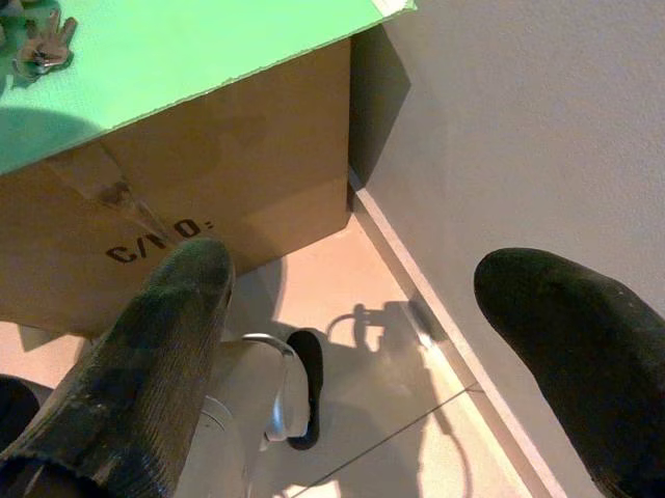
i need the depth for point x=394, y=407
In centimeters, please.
Looks like 71.0 centimeters.

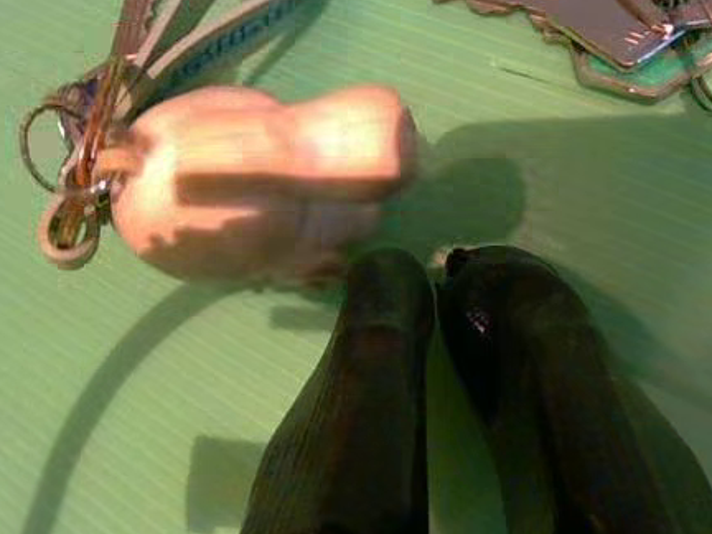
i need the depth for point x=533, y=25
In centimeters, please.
Looks like 10.8 centimeters.

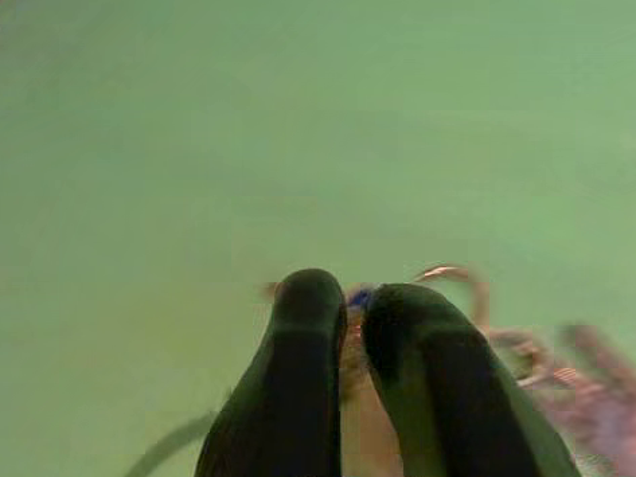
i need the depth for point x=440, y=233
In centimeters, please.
Looks like 19.5 centimeters.

